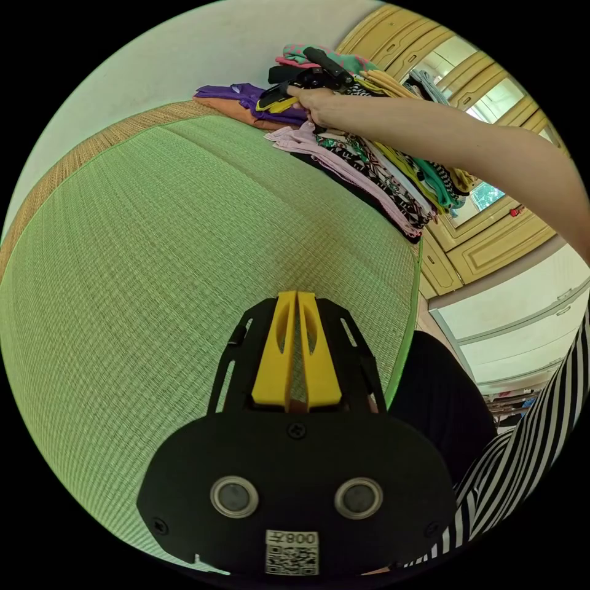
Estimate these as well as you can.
Give the depth of the spot at pixel (325, 444) relative to the camera. Answer in a sentence.
In camera coordinates, the spot at pixel (325, 444) has a depth of 43 mm.
Compute the depth of the spot at pixel (316, 422) in camera coordinates. Answer in a sentence.
The distance between the lens and the spot at pixel (316, 422) is 49 mm.
The spot at pixel (325, 444) and the spot at pixel (241, 445): distance? Answer in a sentence.
The distance separating the spot at pixel (325, 444) and the spot at pixel (241, 445) is roughly 27 mm.
Estimate depth: the spot at pixel (241, 445). Answer in a sentence.
By my estimate, the spot at pixel (241, 445) is 42 mm from the camera.
What is the distance between the camera and the spot at pixel (299, 424)? Answer in a sentence.
The depth of the spot at pixel (299, 424) is 49 mm.
depth of the spot at pixel (357, 445)
Answer in a sentence.
The spot at pixel (357, 445) has a depth from the camera of 42 mm.
